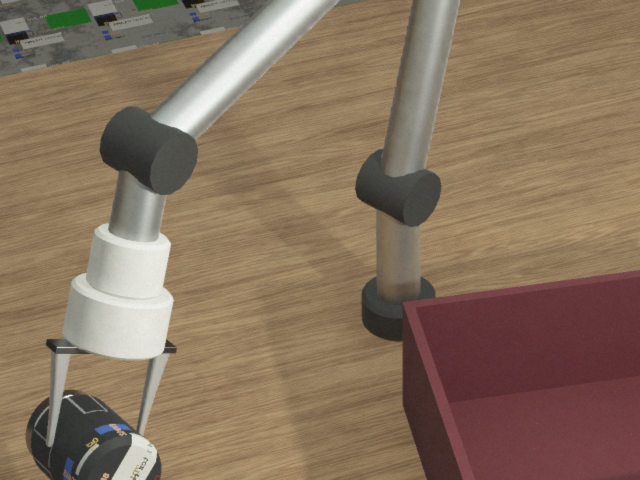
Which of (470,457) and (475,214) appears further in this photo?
(475,214)

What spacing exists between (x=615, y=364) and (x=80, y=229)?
0.56 metres

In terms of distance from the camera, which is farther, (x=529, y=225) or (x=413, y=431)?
(x=529, y=225)

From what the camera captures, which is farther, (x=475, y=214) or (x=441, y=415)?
(x=475, y=214)

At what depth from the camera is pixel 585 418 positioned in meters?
2.02

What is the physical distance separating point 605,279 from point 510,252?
23.8cm

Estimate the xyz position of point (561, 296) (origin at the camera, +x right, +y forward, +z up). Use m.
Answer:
(0.212, 1.992, -0.050)

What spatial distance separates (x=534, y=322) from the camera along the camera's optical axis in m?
2.00

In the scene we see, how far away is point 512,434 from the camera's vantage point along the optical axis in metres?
2.01

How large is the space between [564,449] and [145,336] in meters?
0.42

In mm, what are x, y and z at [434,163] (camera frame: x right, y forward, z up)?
(118, 2341, 79)

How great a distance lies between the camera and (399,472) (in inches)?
77.89

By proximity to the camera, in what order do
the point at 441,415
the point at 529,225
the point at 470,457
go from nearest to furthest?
the point at 441,415 → the point at 470,457 → the point at 529,225

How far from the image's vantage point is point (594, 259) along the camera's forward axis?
2.21 m

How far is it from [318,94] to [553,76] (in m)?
0.26

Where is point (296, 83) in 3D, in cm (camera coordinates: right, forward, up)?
(-2.6, 246.5, 17.0)

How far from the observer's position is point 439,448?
188.6 cm

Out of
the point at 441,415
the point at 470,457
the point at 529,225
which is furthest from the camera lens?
the point at 529,225

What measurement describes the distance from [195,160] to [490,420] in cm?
40.6

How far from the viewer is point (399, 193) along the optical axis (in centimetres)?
201.5

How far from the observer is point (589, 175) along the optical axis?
2319mm

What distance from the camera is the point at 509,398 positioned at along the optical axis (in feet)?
6.72

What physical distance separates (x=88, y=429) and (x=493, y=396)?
41.1 centimetres
